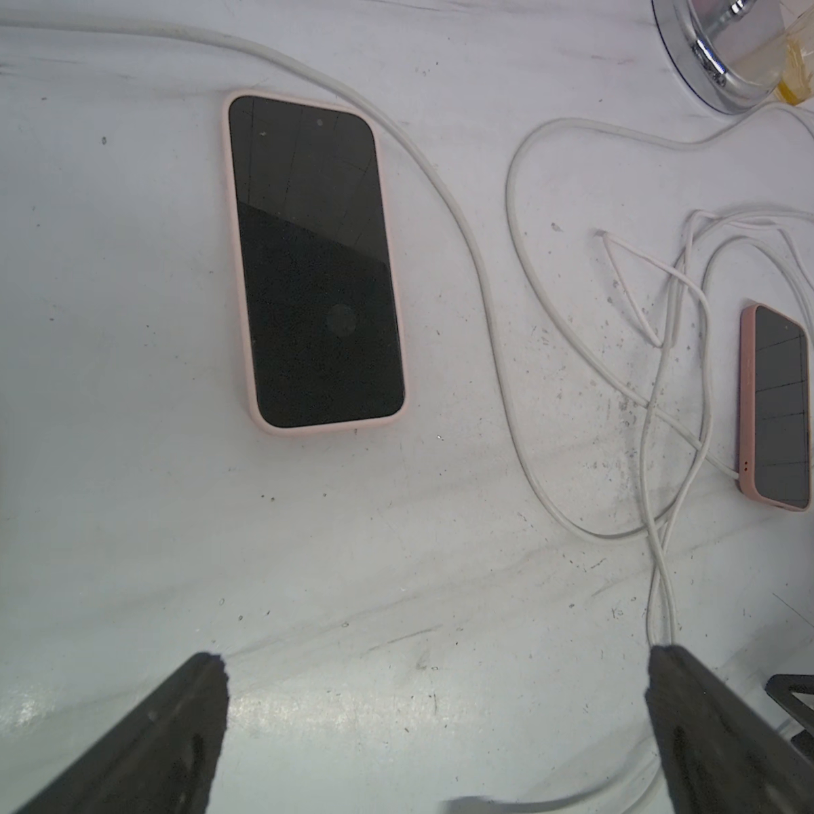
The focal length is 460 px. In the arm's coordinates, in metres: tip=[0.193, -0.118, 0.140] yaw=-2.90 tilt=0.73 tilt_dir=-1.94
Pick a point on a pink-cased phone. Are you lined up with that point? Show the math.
Pink-cased phone: pixel (228, 162)
Going straight down, the gripper lands at: (290, 557)
Offset right in the image ≈ -0.032 m
Offset up in the image ≈ 0.163 m
Image right, in the arm's axes = (cos(yaw), sin(yaw)) = (cos(-2.90), sin(-2.90)) = (-0.971, -0.239)
Image up, in the arm's axes = (-sin(yaw), cos(yaw)) = (0.239, -0.971)
Move = offset right * image right + offset up * image up = -0.032 * (-0.971, -0.239) + 0.163 * (0.239, -0.971) = (0.070, -0.151) m
Target = tip + move = (0.193, -0.118) + (0.070, -0.151) = (0.263, -0.269) m
Distance to move = sqrt(0.070^2 + (-0.151)^2) = 0.166 m
Lined up (within 0.02 m)? 0.166 >= 0.02, so no
